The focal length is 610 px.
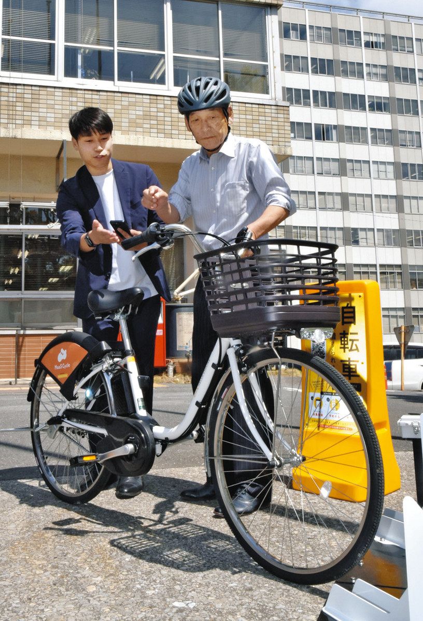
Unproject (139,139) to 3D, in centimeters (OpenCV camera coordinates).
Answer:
(-168, -399, 1431)

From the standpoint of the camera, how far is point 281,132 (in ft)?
50.5

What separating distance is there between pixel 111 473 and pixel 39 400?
2.56 feet

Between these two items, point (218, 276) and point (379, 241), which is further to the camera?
point (379, 241)

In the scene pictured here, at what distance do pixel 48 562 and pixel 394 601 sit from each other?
1.35 m

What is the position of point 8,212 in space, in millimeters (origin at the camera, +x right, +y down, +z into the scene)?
(-4924, -2377, 14836)

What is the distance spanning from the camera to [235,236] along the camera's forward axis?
10.0 feet

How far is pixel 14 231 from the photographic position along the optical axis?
14.5 meters

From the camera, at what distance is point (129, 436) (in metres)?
2.70

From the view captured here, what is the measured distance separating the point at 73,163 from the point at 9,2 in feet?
12.5

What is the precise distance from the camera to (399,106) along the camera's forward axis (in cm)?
5422

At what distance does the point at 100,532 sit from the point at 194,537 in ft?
1.41

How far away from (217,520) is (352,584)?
1121 millimetres

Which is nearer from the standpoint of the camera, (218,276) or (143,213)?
(218,276)

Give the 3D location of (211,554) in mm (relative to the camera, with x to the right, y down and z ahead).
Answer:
(-1, 966, 2424)

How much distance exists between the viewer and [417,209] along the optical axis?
5369 centimetres

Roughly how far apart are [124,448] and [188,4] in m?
15.2

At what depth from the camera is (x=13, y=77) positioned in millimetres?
13758

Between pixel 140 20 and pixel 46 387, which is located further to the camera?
pixel 140 20

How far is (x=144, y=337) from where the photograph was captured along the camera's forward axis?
3395 mm

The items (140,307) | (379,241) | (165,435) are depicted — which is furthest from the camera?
(379,241)

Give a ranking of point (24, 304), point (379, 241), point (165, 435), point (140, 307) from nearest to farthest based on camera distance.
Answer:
point (165, 435)
point (140, 307)
point (24, 304)
point (379, 241)

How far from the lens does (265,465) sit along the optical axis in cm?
242
